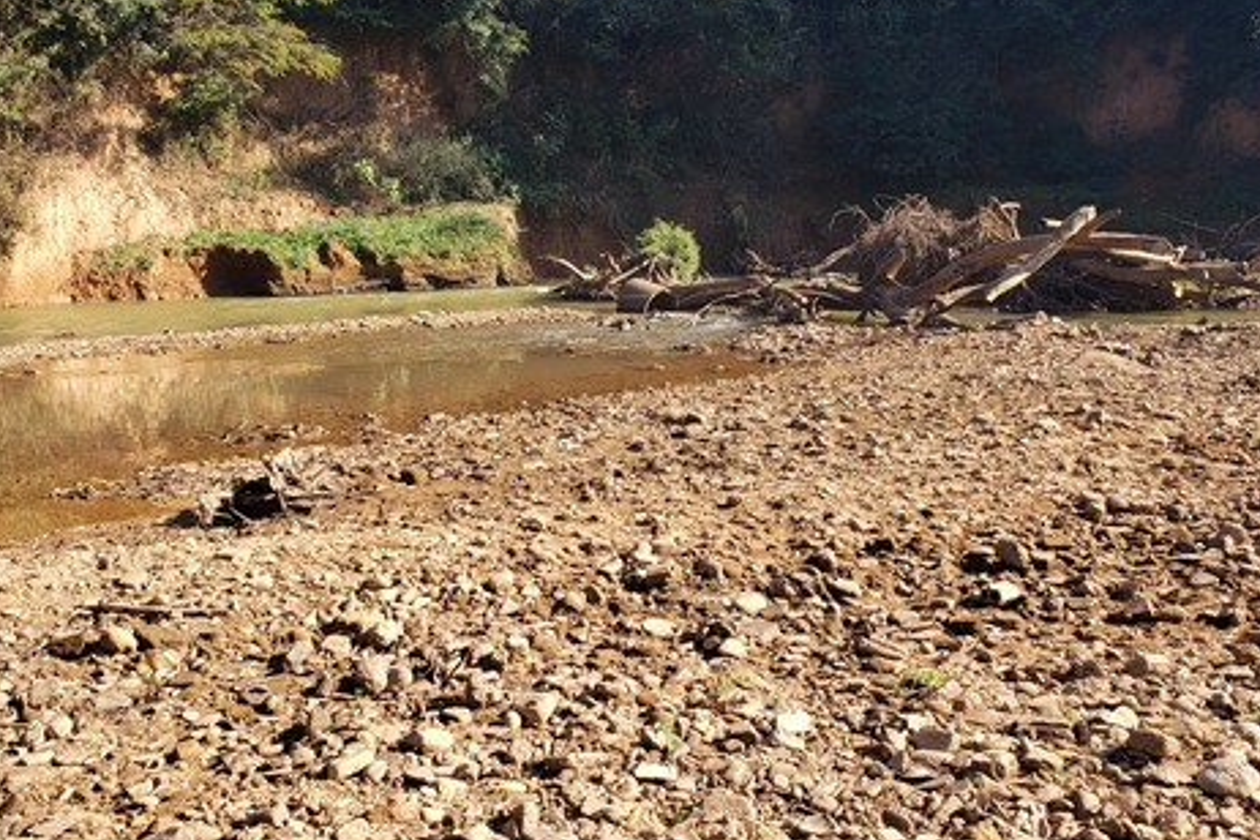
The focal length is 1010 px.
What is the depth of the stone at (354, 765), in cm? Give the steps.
Edge pixels: (329, 778), (374, 750)
Actual size ≈ 15.4 cm
Size in pixels = √((374 - 329)² + (778 - 750)²) = 53 px
Depth = focal length · actual size / size in pixels = 1010 · 15.4 / 53 = 293.5 cm
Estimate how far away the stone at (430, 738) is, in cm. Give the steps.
Edge pixels: (401, 742), (454, 741)
Actual size ≈ 16.1 cm
Size in pixels = √((454 - 401)² + (742 - 741)²) = 53 px
Depth = focal length · actual size / size in pixels = 1010 · 16.1 / 53 = 306.8 cm
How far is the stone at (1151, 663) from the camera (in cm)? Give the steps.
Edge pixels: (1124, 663), (1173, 667)
Actual size ≈ 17.3 cm
Size in pixels = √((1173 - 1124)² + (667 - 663)²) = 49 px
Depth = focal length · actual size / size in pixels = 1010 · 17.3 / 49 = 356.6 cm
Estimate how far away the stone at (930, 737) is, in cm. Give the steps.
Edge pixels: (910, 737), (956, 740)
Actual size ≈ 14.1 cm
Size in pixels = √((956 - 910)² + (740 - 737)²) = 46 px
Depth = focal length · actual size / size in pixels = 1010 · 14.1 / 46 = 309.6 cm
